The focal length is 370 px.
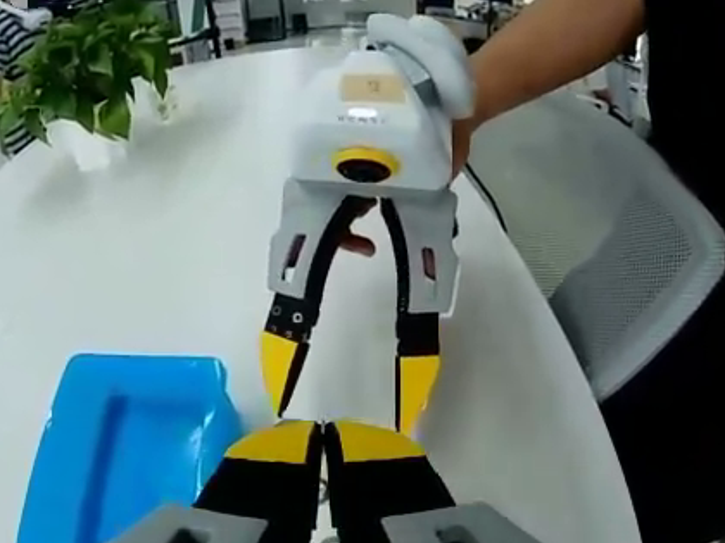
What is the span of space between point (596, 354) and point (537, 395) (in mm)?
72

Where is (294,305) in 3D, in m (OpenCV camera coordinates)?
(-0.036, 0.018, 0.189)

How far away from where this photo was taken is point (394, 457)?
0.276 ft

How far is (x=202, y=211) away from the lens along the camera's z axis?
420 millimetres

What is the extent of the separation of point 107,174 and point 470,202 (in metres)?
0.596

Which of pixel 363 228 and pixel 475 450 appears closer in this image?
pixel 475 450

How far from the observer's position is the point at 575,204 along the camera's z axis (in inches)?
13.16

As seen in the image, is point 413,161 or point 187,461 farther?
point 187,461

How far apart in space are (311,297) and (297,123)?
0.093 meters

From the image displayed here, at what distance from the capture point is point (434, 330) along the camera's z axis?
18.4 centimetres

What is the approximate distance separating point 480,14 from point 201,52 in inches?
154.05

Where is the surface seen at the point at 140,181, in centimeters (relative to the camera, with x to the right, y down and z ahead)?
(-34.9, -14.2, 48.9)

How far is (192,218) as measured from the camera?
1.336ft

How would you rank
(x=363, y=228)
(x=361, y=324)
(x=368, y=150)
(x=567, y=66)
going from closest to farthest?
(x=368, y=150), (x=567, y=66), (x=361, y=324), (x=363, y=228)

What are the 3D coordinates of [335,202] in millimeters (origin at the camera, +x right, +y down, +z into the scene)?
(-14, -37, 192)

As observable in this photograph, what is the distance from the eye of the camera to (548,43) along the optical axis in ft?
0.634

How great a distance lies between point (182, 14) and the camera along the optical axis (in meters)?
1.378

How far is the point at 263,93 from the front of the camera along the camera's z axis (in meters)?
0.839

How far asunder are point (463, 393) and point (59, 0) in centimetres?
564.2

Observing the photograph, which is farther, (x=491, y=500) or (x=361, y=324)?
(x=361, y=324)

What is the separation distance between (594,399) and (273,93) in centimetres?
90.5

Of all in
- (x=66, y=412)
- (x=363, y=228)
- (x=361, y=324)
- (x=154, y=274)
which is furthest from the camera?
(x=363, y=228)

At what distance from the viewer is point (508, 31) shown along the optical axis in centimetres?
20.5
